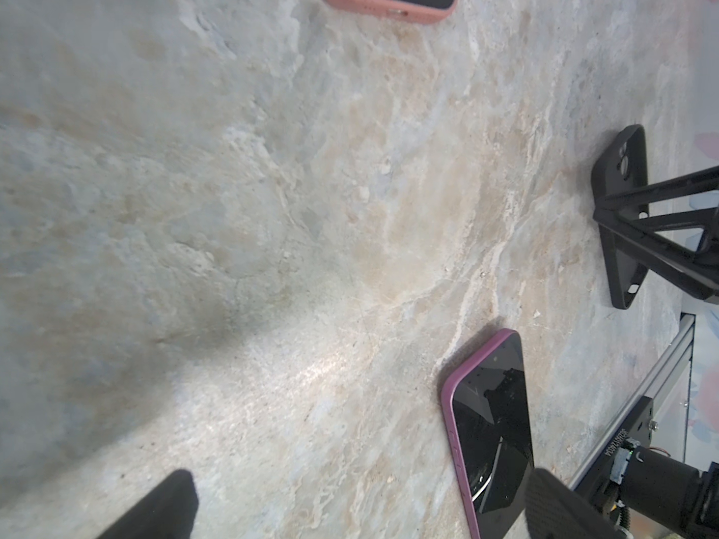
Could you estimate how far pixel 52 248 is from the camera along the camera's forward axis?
95 millimetres

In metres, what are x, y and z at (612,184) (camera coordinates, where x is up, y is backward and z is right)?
(0.064, -0.284, 0.208)

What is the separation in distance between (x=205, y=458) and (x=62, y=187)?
9.3 centimetres

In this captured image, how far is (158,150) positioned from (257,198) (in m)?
0.03

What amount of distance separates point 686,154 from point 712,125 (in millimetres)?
99

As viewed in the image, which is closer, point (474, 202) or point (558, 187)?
point (474, 202)

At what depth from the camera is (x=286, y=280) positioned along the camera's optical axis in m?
0.14

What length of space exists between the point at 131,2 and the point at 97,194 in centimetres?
5.2

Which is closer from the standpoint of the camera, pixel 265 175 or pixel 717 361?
pixel 265 175

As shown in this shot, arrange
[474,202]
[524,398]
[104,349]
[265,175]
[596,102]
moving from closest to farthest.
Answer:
[104,349]
[265,175]
[474,202]
[524,398]
[596,102]

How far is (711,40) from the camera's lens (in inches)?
17.39

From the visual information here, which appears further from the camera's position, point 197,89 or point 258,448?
point 258,448

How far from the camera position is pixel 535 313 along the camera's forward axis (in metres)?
0.25

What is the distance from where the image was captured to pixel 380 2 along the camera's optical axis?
139 millimetres

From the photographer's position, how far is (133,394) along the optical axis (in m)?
0.11

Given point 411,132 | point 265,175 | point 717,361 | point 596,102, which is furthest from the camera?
point 717,361

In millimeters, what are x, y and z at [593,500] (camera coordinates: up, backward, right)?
(-222, -335, 240)

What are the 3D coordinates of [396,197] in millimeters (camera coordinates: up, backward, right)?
(31, -164, 18)

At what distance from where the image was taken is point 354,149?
5.84 inches

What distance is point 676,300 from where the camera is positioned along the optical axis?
0.46m

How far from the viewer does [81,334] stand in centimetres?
9.9

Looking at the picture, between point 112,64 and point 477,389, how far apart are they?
8.27 inches

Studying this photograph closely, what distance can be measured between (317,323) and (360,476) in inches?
3.15
